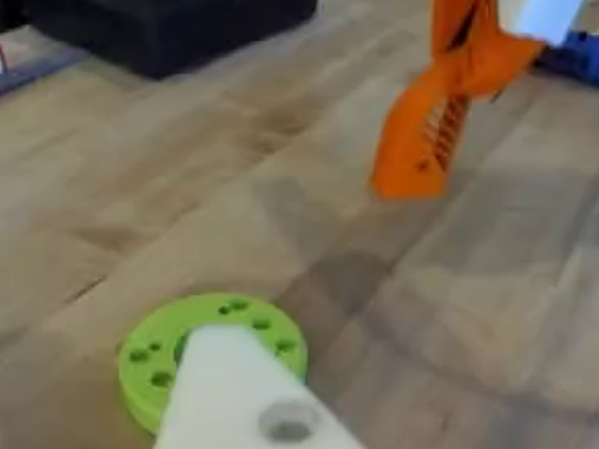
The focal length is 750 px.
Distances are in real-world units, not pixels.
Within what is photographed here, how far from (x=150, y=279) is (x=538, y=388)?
0.223m

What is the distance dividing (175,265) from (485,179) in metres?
0.235

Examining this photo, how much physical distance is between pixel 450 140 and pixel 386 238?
9.6 centimetres

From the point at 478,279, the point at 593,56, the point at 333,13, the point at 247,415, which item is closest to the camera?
the point at 247,415

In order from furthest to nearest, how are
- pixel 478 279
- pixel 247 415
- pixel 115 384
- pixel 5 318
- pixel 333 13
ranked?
pixel 333 13 > pixel 478 279 > pixel 5 318 > pixel 115 384 > pixel 247 415

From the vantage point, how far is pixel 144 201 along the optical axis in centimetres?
50.2

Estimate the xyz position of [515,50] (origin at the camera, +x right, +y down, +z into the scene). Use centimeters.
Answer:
(10.2, -8.2, 34.5)

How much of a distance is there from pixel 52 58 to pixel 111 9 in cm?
7.6

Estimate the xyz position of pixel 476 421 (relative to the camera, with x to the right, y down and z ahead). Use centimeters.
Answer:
(8.7, 9.7, 35.7)

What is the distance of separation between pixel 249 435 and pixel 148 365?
256mm

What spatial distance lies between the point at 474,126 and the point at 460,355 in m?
0.272

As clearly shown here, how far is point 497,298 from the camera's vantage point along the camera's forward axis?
43.3 cm

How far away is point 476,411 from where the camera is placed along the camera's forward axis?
1.188ft

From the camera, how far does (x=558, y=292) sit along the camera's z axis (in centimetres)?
43.8

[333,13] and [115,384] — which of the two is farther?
[333,13]

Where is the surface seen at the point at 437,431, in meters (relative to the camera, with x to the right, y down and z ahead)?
(0.066, 0.099, 0.351)

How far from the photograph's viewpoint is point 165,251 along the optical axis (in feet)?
1.514

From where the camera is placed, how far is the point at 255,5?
69.8cm

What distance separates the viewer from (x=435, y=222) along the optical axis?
0.494 meters

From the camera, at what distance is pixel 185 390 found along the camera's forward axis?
12.5 centimetres

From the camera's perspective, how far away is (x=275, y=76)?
66.7 cm

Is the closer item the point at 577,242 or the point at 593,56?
the point at 577,242
